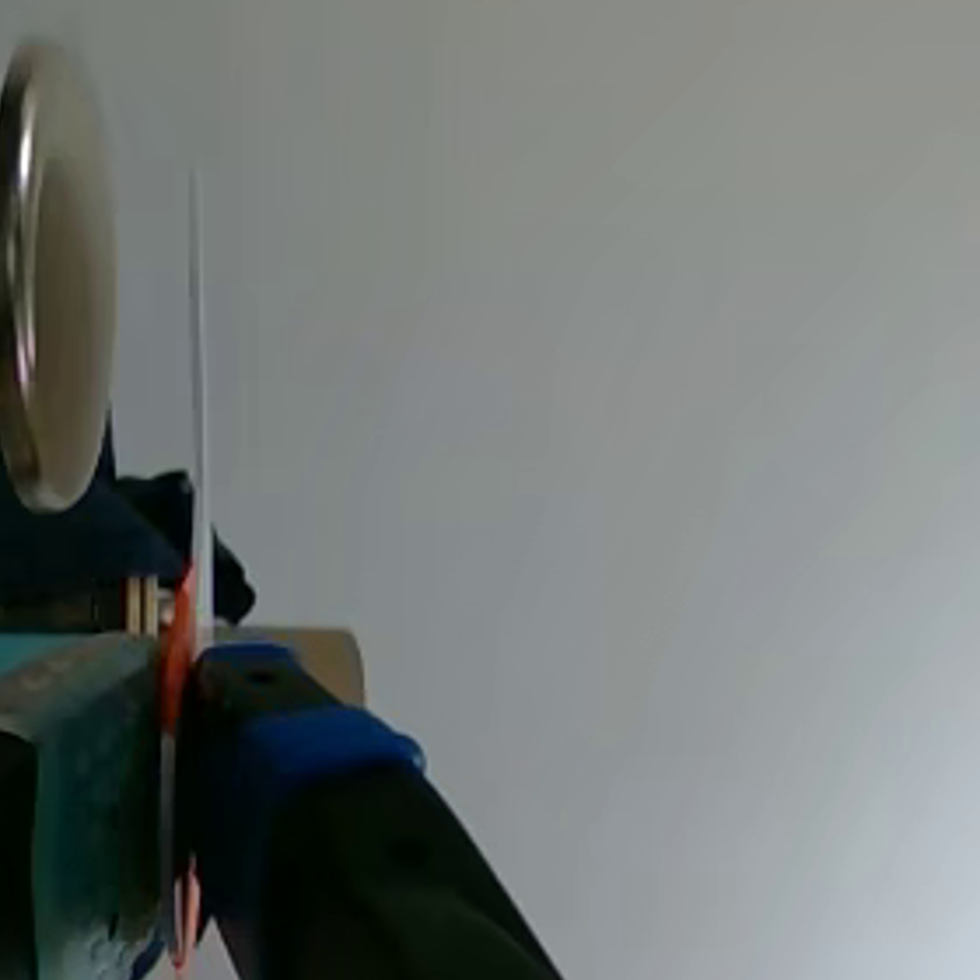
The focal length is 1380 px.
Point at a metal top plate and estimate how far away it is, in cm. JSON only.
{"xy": [47, 274], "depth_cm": 14.2}
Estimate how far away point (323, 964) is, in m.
0.094
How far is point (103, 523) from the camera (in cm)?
60.5
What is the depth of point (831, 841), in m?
1.340
